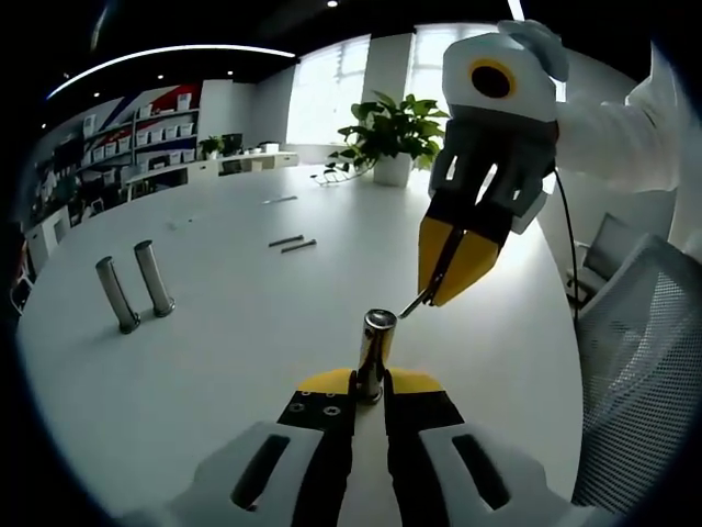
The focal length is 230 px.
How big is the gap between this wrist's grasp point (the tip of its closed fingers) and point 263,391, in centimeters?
6.7

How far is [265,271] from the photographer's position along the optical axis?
230mm

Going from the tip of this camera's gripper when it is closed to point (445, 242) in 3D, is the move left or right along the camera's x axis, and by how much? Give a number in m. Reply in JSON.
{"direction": "right", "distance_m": 0.042}

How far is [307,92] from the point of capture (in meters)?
3.055

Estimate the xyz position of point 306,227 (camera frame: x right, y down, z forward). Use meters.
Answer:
(-0.091, -0.062, 0.348)

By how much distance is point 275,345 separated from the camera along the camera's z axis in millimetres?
151

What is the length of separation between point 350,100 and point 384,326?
11.602 feet

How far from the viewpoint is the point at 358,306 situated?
7.90 inches

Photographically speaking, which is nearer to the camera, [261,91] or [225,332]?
[225,332]

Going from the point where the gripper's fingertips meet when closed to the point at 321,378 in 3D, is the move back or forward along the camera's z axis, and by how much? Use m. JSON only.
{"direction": "back", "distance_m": 0.019}

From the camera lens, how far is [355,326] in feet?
0.587

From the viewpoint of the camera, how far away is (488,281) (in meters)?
0.266

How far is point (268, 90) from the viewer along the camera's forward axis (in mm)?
3523

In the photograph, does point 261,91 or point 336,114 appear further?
point 261,91

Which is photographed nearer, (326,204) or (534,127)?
(534,127)

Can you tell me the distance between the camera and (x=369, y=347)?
0.098m

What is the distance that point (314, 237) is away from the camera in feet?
1.051

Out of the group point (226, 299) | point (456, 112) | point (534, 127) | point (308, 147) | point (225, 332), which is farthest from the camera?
point (308, 147)

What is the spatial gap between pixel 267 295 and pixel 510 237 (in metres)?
0.508

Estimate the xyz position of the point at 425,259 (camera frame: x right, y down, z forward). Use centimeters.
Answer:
(3.4, -0.5, 13.2)

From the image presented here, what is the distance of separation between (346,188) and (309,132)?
135.55 inches

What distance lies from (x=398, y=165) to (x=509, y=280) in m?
0.598

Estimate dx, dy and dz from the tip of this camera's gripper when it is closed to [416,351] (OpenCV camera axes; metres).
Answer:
(0.034, 0.003, 0.046)

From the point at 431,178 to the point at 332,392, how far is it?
0.458 ft

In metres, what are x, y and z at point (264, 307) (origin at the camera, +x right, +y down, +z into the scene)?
(-0.085, 0.034, 0.183)

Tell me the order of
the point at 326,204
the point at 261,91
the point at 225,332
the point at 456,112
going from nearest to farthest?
the point at 456,112 < the point at 225,332 < the point at 326,204 < the point at 261,91

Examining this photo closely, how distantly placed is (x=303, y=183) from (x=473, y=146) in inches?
25.19
